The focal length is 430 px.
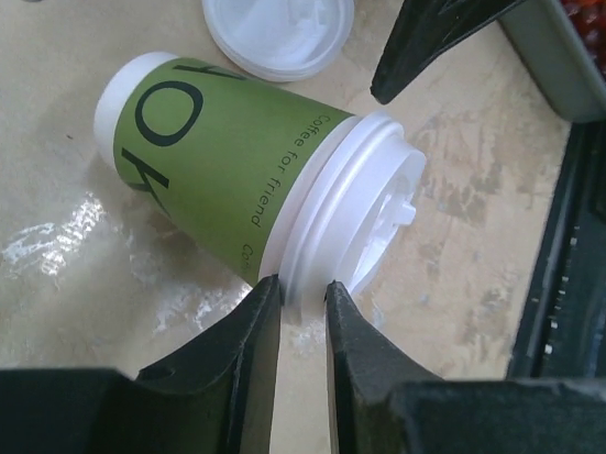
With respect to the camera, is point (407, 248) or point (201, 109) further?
point (407, 248)

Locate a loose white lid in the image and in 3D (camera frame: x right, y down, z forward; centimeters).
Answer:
(282, 10), at (-1.3, -14.0, 27.2)

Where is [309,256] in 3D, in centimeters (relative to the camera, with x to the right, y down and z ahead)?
(0.2, 0.9, 13.7)

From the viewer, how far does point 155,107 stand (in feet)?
0.544

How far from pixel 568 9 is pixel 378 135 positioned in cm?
37.2

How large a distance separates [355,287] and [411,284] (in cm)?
16.8

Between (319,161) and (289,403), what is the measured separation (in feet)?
0.597

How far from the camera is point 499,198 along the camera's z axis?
0.377 metres

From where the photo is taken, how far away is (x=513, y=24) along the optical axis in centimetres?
39.1

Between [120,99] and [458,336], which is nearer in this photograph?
[120,99]

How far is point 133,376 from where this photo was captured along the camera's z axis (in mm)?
229

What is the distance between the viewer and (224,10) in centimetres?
25.9

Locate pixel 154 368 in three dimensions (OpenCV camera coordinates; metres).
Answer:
(-0.025, 0.024, 0.075)

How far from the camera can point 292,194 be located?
140 mm

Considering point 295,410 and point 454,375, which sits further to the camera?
point 454,375

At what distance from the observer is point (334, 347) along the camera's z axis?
0.088 meters

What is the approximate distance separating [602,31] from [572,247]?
0.678ft

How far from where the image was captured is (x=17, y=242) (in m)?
0.213
